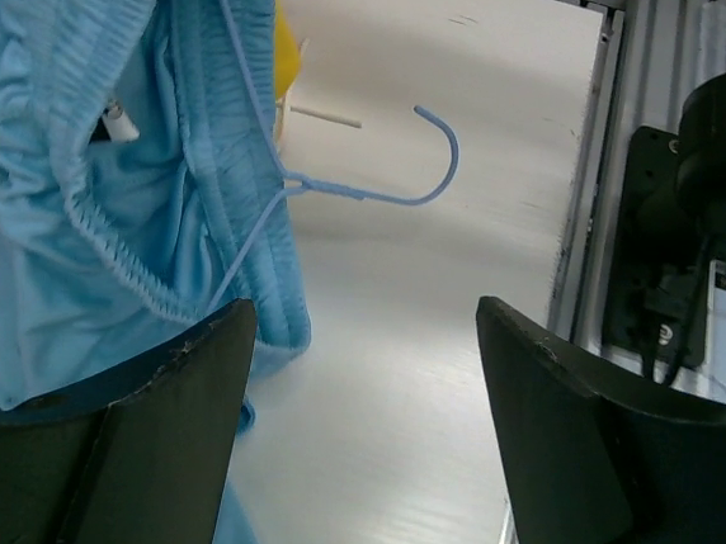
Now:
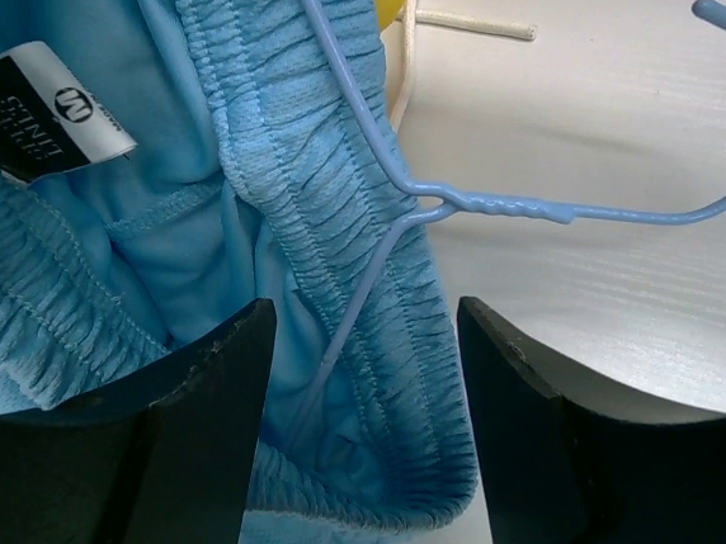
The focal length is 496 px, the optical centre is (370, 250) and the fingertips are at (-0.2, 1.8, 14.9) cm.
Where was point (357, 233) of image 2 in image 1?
[249, 201]
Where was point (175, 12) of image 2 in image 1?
[173, 73]
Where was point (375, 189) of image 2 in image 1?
[261, 178]
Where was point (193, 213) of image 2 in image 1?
[147, 185]
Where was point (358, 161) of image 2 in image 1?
[255, 162]
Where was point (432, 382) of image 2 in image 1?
[285, 289]
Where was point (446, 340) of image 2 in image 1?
[294, 265]
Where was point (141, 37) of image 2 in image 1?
[148, 79]
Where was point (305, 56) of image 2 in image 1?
[237, 107]
